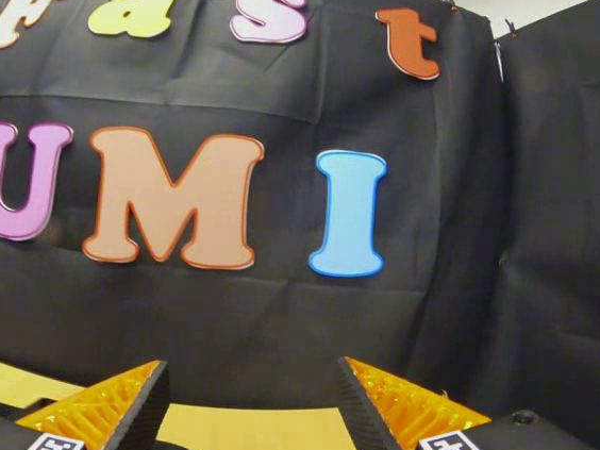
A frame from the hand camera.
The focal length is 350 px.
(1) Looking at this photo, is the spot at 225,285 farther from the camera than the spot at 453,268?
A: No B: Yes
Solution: A
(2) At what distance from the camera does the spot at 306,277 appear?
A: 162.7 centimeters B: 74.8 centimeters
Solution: B
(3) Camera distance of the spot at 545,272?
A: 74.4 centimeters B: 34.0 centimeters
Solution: A
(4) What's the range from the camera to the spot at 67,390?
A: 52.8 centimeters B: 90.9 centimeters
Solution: A
